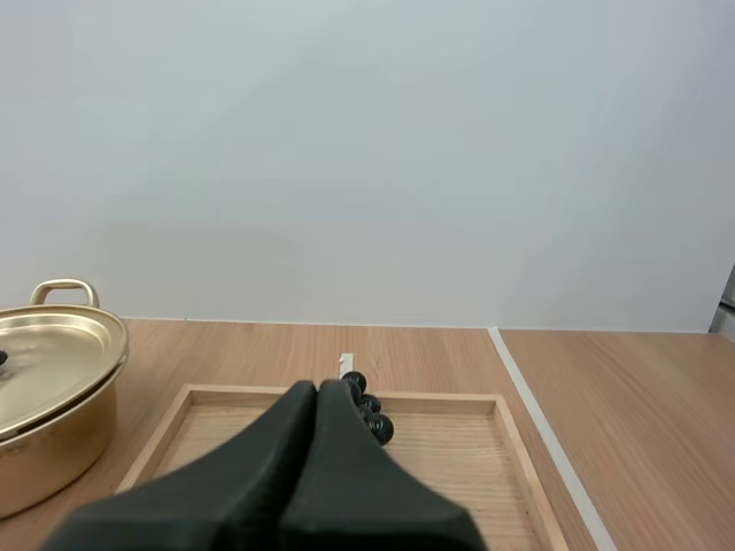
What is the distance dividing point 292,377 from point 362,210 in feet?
0.588

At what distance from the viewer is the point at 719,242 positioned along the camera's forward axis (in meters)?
0.474

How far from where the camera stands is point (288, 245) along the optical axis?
47.2cm

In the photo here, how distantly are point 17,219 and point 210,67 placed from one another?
0.871ft

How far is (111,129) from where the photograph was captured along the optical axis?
0.422 meters

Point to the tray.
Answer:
(471, 441)

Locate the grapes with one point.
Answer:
(370, 417)

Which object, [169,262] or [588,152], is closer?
[588,152]

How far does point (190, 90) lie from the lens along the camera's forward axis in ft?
1.339

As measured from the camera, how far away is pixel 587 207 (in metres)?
0.457

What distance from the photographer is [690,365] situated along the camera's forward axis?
1.490 ft

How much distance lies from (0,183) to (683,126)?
26.62 inches

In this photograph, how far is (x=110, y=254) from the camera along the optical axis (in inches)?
18.75

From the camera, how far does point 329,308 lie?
503mm

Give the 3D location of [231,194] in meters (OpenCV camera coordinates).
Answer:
(-0.141, -0.087, 0.450)

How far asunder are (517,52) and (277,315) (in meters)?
0.359

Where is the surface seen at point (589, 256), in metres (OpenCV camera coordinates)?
(0.237, -0.025, 0.479)

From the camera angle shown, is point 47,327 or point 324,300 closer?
point 47,327
